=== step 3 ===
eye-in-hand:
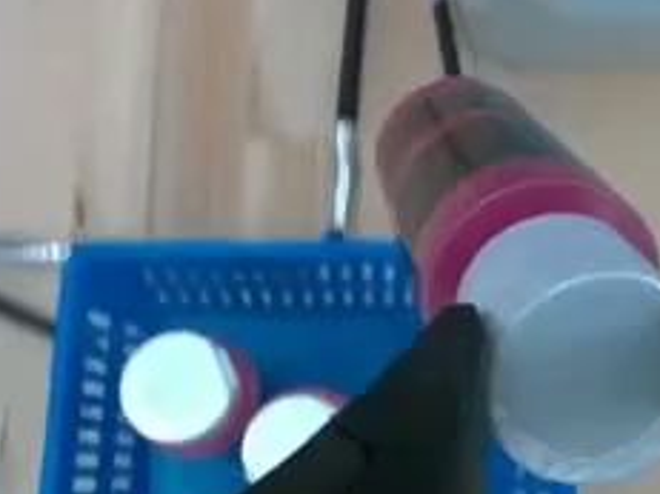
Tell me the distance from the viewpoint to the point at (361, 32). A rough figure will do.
369 mm
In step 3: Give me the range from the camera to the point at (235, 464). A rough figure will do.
337 mm
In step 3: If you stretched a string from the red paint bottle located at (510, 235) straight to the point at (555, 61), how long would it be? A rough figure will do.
256 mm
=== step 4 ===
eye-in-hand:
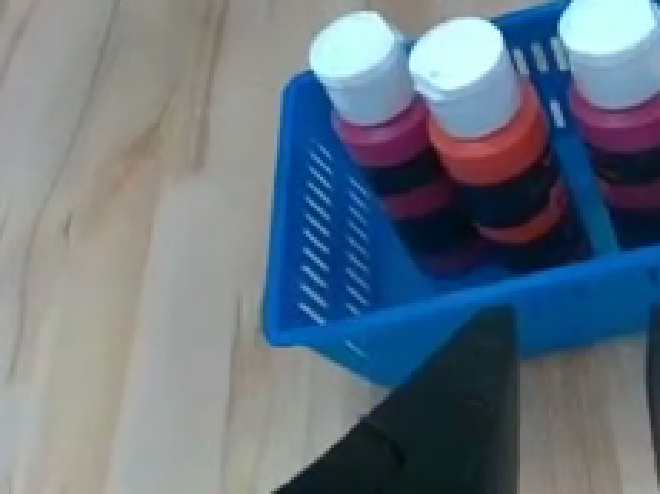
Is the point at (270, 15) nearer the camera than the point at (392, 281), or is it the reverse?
The point at (392, 281)
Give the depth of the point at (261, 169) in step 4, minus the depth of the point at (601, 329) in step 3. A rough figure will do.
309 mm
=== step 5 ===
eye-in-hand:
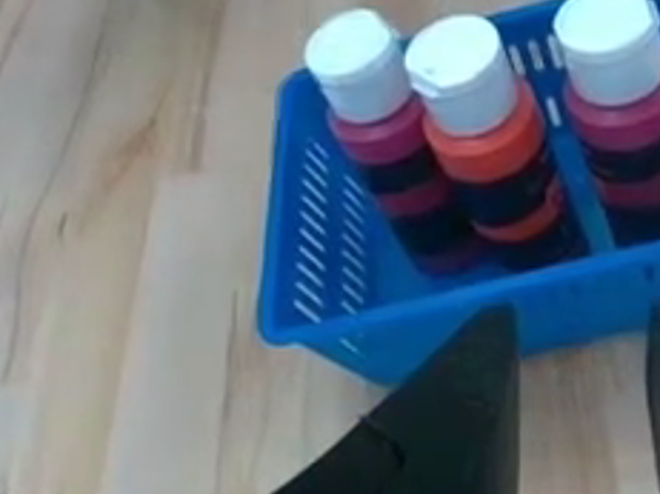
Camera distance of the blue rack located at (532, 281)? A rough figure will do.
245 mm
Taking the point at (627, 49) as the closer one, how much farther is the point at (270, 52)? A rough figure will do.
228 mm
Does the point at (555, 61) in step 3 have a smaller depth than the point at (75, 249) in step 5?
Yes
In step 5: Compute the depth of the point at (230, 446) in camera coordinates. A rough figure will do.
329 mm
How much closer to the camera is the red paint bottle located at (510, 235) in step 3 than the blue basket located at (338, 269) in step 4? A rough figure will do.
204 mm
